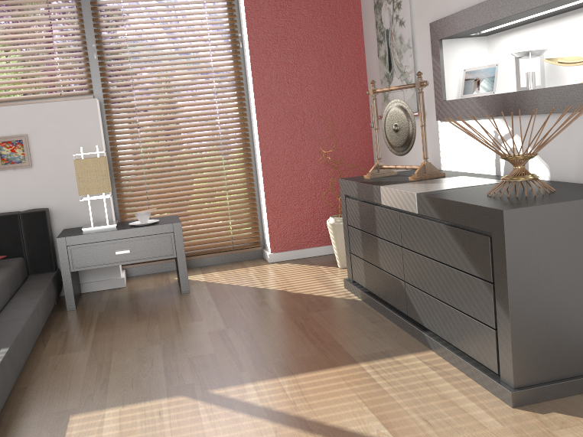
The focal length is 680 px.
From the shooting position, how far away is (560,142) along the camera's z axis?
103 inches

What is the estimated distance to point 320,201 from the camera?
4689mm

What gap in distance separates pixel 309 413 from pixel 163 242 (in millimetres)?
2008

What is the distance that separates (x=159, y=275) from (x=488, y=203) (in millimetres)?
2885

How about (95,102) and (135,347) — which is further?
(95,102)

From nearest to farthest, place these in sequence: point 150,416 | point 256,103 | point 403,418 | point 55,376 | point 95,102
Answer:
point 403,418 → point 150,416 → point 55,376 → point 95,102 → point 256,103

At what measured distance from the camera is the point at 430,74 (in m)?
3.68

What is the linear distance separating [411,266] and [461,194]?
1.44 ft

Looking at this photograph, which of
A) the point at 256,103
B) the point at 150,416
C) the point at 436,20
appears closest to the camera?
the point at 150,416

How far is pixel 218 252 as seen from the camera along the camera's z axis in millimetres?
4737

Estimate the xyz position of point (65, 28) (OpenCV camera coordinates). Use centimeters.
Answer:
(-145, -122, 436)

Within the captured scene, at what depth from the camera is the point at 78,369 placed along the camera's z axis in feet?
9.31

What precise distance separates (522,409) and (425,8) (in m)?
2.33

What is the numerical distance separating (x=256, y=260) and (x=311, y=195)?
60 centimetres

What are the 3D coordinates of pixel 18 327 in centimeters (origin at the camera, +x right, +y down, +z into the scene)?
(-115, 46, 287)

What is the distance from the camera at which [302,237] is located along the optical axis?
4.69 m

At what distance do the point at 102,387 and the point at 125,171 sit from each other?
220 centimetres

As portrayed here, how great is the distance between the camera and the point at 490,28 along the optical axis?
330 centimetres

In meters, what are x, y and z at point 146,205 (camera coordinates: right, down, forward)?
(-1.00, -0.09, 4.67)

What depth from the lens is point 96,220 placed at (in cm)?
428

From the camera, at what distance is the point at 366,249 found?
3.33m

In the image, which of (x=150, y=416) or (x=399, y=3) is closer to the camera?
(x=150, y=416)

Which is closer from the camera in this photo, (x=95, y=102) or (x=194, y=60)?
(x=95, y=102)
